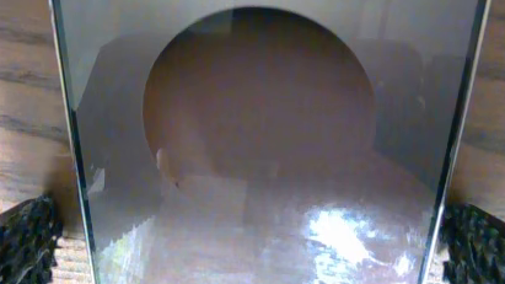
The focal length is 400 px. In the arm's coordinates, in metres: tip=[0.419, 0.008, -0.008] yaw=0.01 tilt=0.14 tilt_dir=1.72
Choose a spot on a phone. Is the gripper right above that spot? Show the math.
Phone: at (270, 47)
Where the gripper would land: (257, 225)
Gap right in the image ≈ 0.003 m
Gap up in the image ≈ 0.044 m
Image right, in the arm's axes = (cos(yaw), sin(yaw)) = (cos(0.01), sin(0.01)) = (1.000, 0.010)
Image up, in the arm's axes = (-sin(yaw), cos(yaw)) = (-0.010, 1.000)
Move = gap right × image right + gap up × image up = 0.003 × (1.000, 0.010) + 0.044 × (-0.010, 1.000) = (0.003, 0.044) m
Target = tip + move = (0.419, 0.008) + (0.003, 0.044) = (0.422, 0.052) m
Distance to move = √(0.003² + 0.044²) = 0.044 m
Lined up (within 0.02 m)? 0.044 ≥ 0.02, so no
